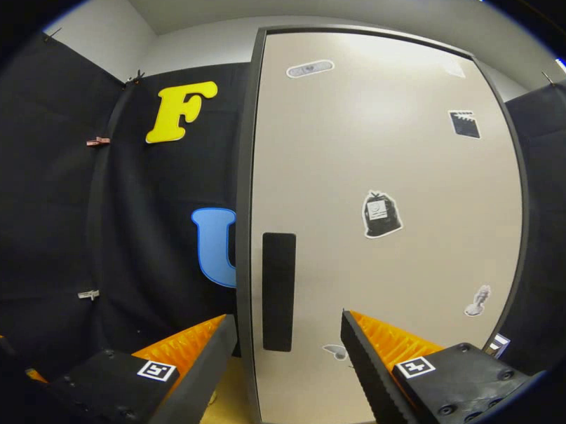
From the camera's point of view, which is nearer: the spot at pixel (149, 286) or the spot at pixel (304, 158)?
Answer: spot at pixel (304, 158)
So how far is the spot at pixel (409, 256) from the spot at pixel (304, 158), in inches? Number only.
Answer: 5.6
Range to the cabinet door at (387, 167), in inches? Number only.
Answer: 7.3
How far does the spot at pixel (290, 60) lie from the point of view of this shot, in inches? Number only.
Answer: 7.9
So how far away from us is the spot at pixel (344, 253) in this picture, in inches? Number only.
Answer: 7.3
